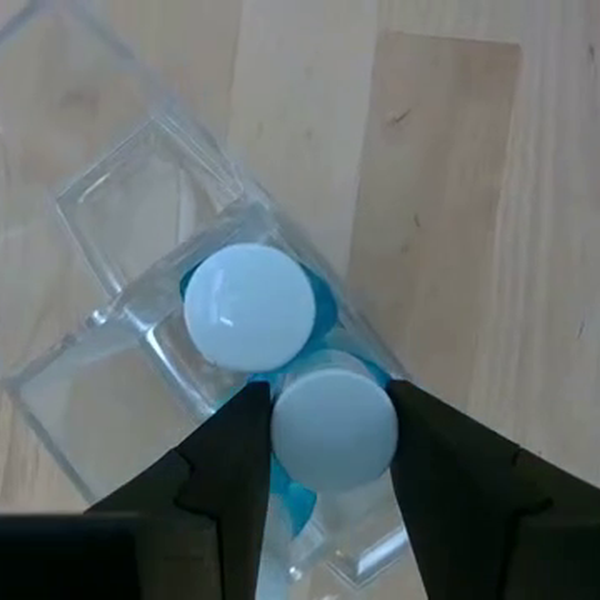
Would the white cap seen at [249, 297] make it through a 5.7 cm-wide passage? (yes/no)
yes

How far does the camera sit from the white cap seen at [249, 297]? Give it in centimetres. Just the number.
9.7

